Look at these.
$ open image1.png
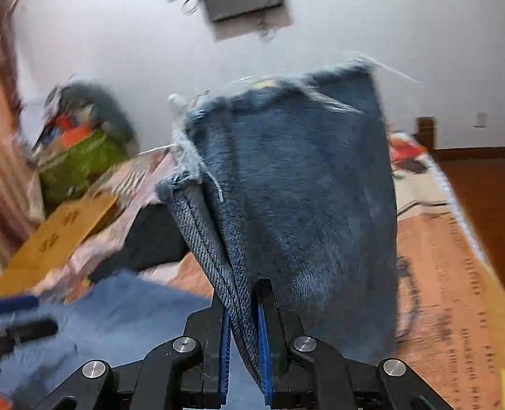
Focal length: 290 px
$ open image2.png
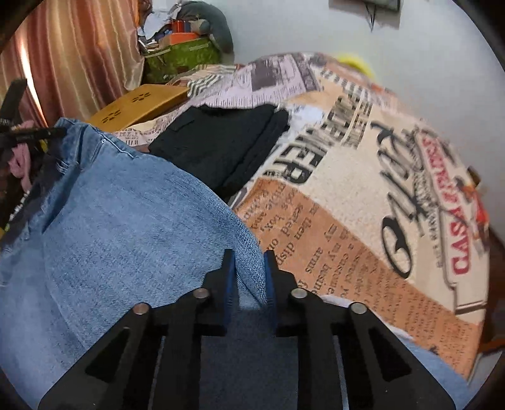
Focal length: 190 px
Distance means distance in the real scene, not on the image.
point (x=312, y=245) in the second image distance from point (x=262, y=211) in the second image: 4.6 cm
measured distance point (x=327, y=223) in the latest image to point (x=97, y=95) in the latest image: 167.4 cm
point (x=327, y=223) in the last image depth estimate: 14.5 cm
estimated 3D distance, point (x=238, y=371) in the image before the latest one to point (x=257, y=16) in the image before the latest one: 150.6 cm
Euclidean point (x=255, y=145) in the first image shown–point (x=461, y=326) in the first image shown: 29.4 cm
